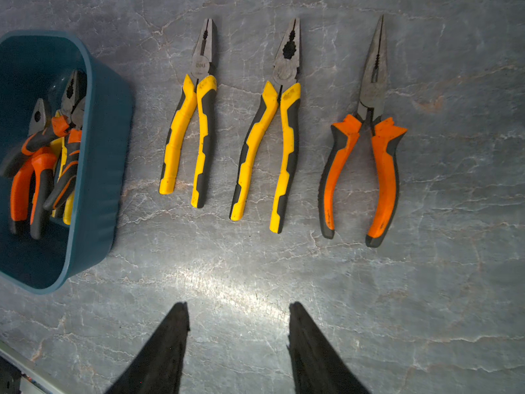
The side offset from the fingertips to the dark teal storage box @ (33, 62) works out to 0.24 m left.
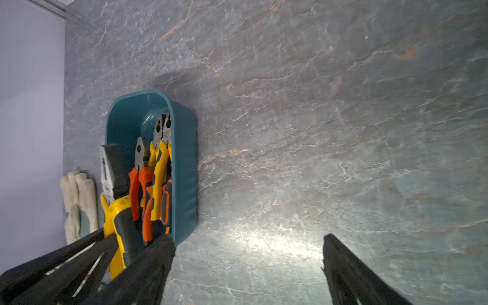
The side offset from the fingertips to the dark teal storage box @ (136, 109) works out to 0.20 m left.
